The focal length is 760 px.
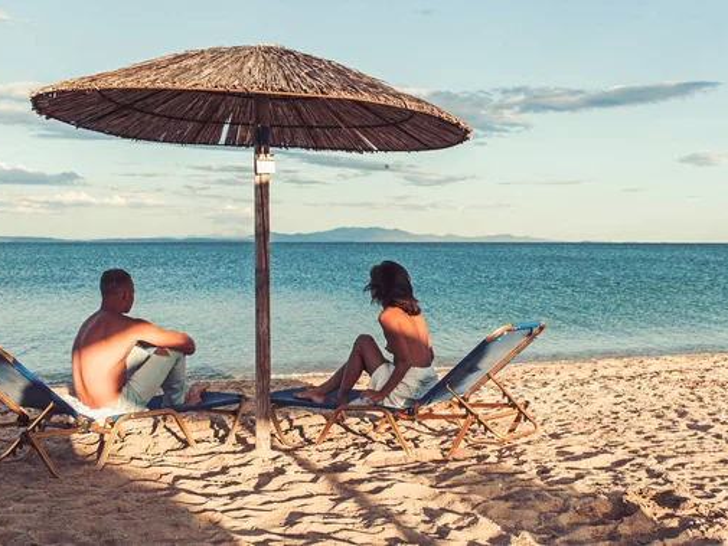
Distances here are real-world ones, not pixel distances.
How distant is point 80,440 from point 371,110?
2845 mm

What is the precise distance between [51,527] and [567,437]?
3.26m

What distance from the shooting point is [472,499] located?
370cm

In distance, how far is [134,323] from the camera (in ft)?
14.6

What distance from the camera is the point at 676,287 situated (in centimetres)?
3252

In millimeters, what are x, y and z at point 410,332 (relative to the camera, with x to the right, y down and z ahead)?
(284, 364, 4710)

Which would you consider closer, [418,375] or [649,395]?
[418,375]

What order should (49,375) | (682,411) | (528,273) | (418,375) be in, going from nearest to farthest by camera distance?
(418,375) → (682,411) → (49,375) → (528,273)

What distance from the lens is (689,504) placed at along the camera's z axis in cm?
356

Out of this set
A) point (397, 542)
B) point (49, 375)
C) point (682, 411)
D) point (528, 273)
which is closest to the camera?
point (397, 542)

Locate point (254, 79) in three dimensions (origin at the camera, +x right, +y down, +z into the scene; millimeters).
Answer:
(-517, -912, 3611)

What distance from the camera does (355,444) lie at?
495 centimetres

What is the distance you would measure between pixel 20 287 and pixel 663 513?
30.6 m

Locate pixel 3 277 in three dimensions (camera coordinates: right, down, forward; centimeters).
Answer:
(-1735, 21, 3686)

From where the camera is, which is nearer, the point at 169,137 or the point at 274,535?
the point at 274,535

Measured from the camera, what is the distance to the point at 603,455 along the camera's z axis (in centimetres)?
454

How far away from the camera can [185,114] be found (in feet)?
17.1

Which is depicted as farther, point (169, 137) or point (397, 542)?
point (169, 137)

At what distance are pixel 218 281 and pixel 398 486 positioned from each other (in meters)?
31.9

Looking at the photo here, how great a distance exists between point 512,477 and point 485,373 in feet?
2.73

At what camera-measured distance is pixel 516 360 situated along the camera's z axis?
11.8 metres

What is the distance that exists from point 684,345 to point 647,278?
87.6ft

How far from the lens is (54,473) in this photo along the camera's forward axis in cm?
410
